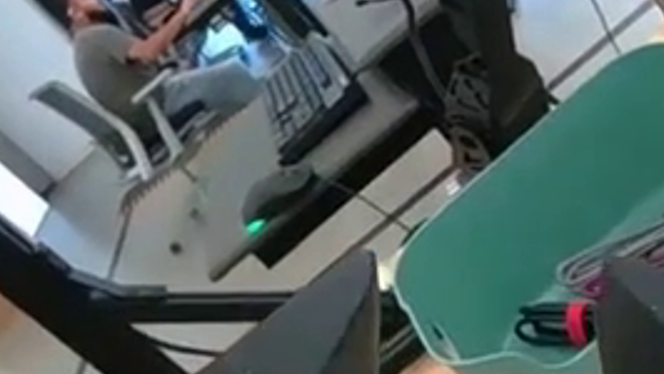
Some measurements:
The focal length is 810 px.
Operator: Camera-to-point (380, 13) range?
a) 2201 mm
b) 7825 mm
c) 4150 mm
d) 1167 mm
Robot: d)
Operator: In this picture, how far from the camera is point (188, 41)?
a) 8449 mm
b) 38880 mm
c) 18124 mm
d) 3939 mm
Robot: d)
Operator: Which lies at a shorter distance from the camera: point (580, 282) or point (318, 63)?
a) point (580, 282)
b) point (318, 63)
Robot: a)
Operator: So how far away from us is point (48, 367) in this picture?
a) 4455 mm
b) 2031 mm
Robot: a)
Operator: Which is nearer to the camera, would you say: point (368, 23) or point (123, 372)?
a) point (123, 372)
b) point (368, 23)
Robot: a)
